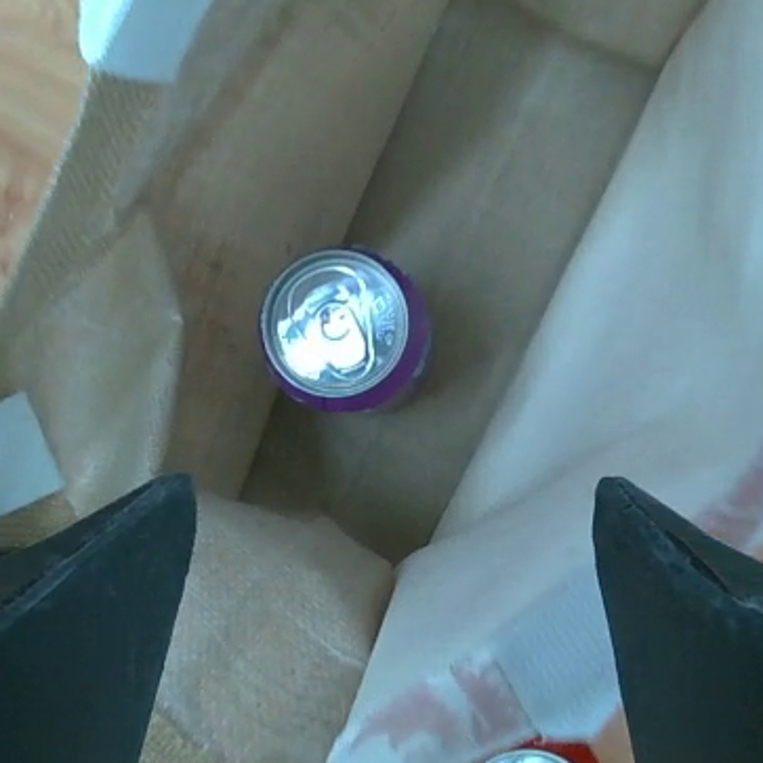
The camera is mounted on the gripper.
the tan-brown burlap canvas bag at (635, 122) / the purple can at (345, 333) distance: 208mm.
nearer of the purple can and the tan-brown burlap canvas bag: The purple can.
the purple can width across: 63mm.
